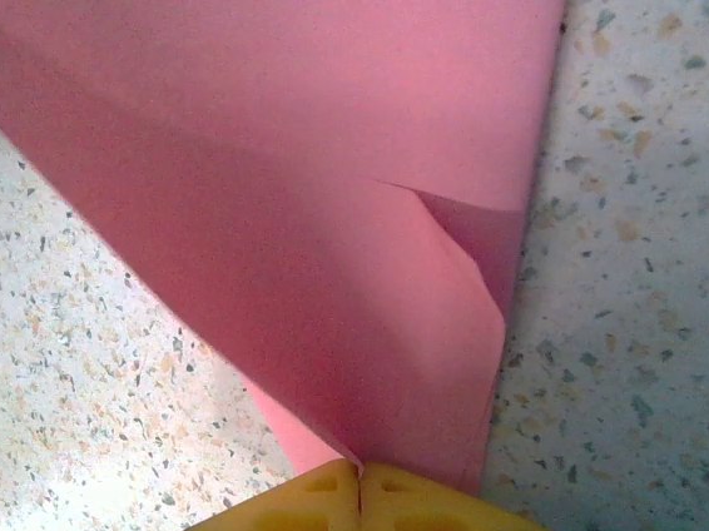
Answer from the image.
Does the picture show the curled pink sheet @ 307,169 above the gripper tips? Yes.
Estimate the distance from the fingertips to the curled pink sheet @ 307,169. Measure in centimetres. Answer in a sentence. The gap from the gripper tips to the curled pink sheet @ 307,169 is around 6.0 centimetres.
